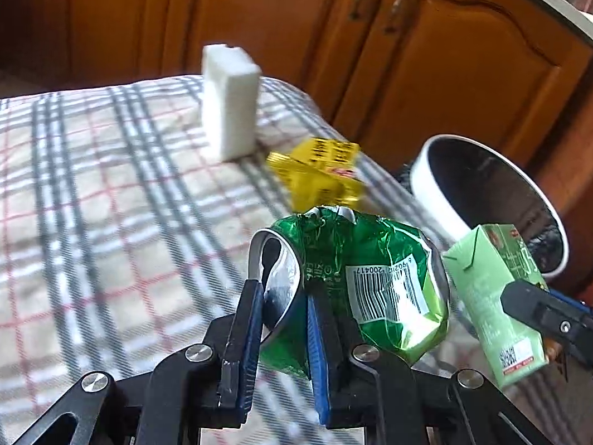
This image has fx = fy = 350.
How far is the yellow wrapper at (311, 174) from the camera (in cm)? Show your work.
Actual span ≈ 5.5 cm
Edge pixels: (276, 177), (356, 171)
Span in the image = √((356 - 276)² + (177 - 171)²) = 80 px
Distance = focal length × actual span / span in the image = 350 × 5.5 / 80 = 24.1 cm
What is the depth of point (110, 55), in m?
0.82
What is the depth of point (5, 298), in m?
0.14
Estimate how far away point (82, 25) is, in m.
0.78
